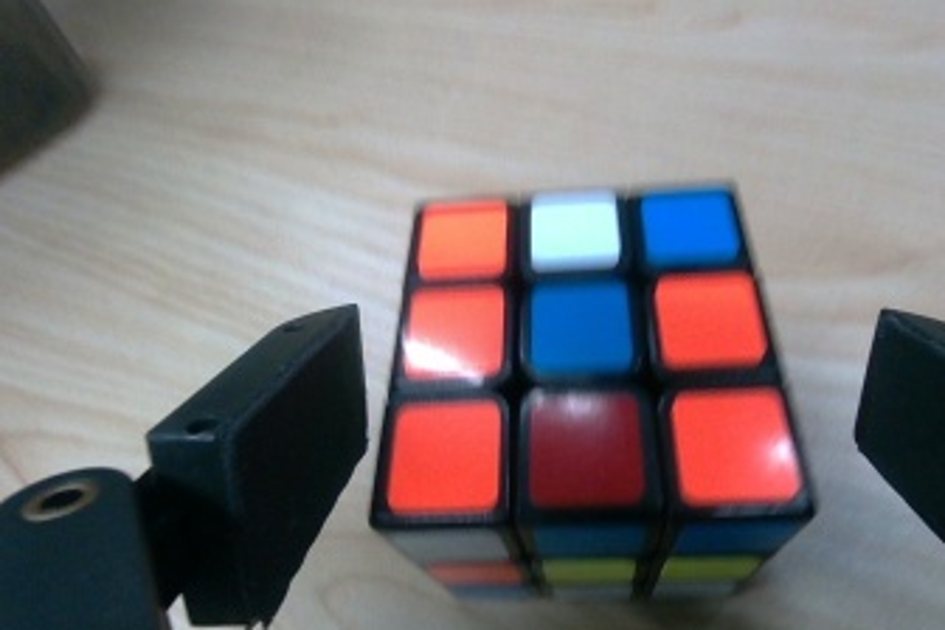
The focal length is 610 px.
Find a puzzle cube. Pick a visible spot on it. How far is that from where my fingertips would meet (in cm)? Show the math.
Where the fingertips would meet: at (598, 347), depth: about 11.2 cm
Puzzle cube: at (592, 355), depth: about 8.7 cm
Forward = object depth - fingertip depth = 8.7 - 11.2 = -2.5 cm
Right of the fingertips: about -0.3 cm
Down from the fingertips: about 0.0 cm
Distance = sqrt(forward^2 + right^2 + down^2) = sqrt((-2.5)^2 + (-0.3)^2 + 0.0^2) = 2.5 cm
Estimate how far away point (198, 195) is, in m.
0.197
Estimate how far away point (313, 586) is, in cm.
12.7
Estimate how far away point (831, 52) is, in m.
0.213
